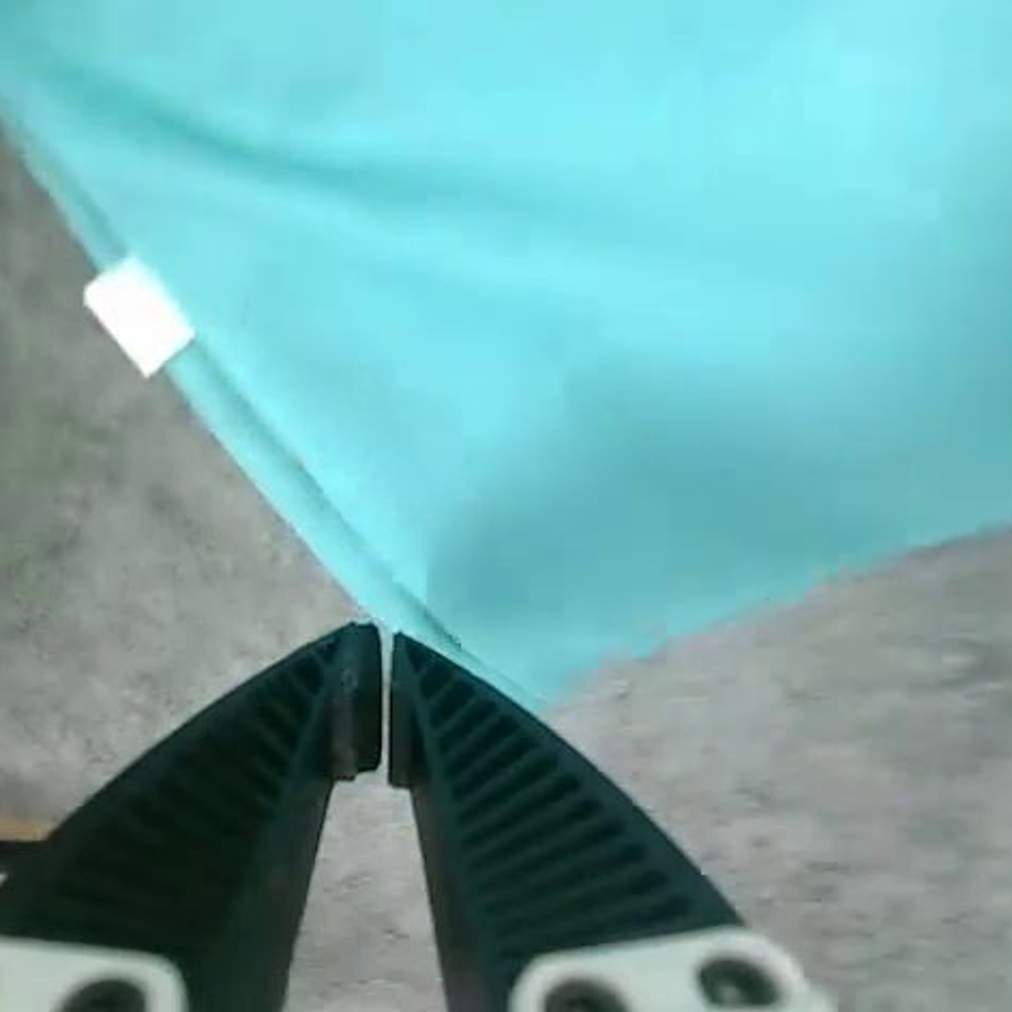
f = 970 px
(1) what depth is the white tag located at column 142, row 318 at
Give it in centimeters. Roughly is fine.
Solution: The camera is 16 centimeters from the white tag located at column 142, row 318.
